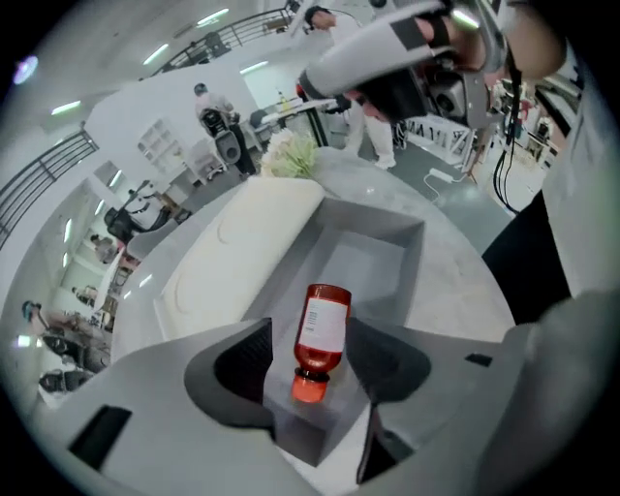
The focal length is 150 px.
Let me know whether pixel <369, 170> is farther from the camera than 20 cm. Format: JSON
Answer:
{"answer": true}
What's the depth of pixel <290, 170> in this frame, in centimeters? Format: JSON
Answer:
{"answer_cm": 29.9}
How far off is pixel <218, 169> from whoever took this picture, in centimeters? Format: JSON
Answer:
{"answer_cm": 300.2}
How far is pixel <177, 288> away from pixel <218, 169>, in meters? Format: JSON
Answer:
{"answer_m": 3.988}
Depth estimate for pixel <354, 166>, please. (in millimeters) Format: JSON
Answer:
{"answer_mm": 306}
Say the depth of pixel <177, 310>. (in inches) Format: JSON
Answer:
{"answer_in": 6.3}
